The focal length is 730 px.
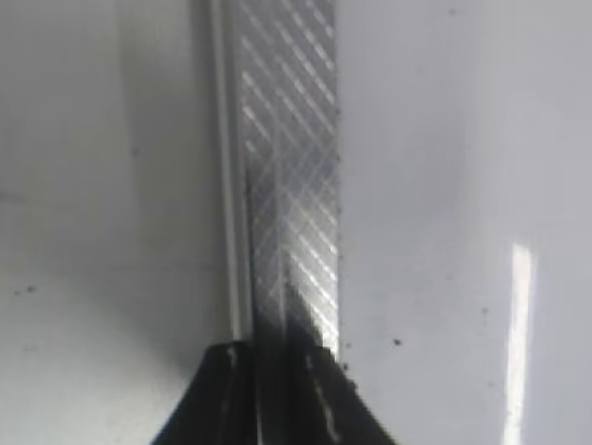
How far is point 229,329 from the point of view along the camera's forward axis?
0.403ft

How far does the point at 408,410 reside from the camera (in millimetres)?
137

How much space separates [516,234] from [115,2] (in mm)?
79

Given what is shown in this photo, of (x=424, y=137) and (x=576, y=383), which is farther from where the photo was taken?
(x=576, y=383)

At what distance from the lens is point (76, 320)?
11.5 centimetres

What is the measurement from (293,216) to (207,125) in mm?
19

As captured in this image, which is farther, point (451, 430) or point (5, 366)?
point (451, 430)

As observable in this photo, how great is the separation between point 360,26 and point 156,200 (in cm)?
4.1

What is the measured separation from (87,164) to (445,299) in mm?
67

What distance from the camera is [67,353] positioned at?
11.6cm

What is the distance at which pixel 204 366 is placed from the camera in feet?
0.354

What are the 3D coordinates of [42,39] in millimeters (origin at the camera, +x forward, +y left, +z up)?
(101, 36, 26)

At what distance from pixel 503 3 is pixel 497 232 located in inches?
1.53

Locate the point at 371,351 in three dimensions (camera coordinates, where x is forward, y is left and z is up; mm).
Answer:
(131, -13, -23)

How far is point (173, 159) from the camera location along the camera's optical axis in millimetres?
112

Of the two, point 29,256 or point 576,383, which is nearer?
point 29,256

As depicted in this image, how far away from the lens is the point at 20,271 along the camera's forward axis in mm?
110

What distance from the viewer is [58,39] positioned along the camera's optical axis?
102 mm

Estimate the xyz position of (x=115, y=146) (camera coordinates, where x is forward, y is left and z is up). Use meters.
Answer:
(0.109, 0.027, 0.011)

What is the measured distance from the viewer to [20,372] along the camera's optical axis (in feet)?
0.375
